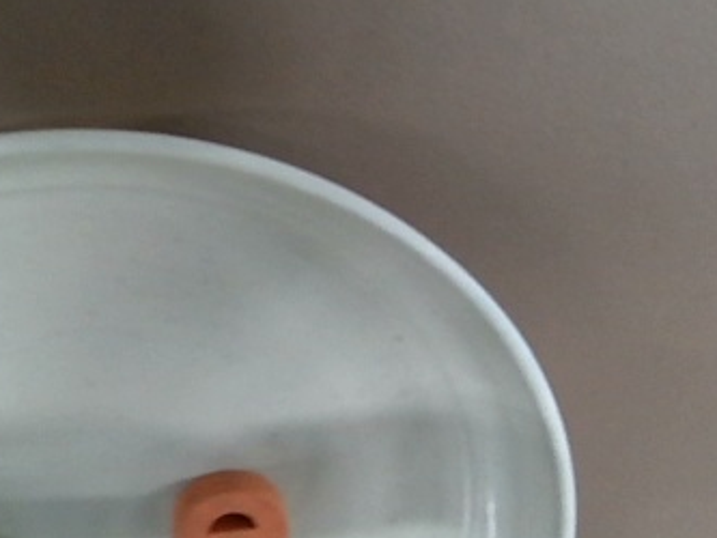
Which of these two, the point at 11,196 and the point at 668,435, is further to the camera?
the point at 668,435

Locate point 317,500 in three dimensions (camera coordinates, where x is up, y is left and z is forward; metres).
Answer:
(-0.053, 0.009, 0.188)

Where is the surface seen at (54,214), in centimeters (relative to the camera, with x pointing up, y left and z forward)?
(1.0, 5.5, 14.7)

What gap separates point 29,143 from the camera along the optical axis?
125 mm

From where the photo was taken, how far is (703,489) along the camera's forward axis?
0.216 meters

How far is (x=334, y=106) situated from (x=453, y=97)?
0.075 feet

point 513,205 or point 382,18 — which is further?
point 513,205

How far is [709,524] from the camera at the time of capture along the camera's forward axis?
22.1cm

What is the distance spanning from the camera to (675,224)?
0.186 m

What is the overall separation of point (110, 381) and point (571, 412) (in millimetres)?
105

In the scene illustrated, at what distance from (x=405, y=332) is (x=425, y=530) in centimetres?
5.3

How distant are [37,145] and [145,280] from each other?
40 millimetres

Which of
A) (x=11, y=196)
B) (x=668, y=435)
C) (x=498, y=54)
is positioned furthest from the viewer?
(x=668, y=435)

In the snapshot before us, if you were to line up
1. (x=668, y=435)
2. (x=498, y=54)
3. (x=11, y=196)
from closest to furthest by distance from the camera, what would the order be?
(x=11, y=196), (x=498, y=54), (x=668, y=435)

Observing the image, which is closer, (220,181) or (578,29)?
(220,181)

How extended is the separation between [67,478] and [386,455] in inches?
2.75

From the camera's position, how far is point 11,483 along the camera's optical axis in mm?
168

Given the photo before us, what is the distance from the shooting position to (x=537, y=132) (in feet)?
0.558

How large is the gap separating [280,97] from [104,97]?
0.032 meters

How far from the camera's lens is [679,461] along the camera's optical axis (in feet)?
0.693

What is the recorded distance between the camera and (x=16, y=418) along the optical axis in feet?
0.534

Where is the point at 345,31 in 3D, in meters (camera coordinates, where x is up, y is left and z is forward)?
(0.043, 0.003, 0.154)

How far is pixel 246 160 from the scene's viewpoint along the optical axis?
0.439ft
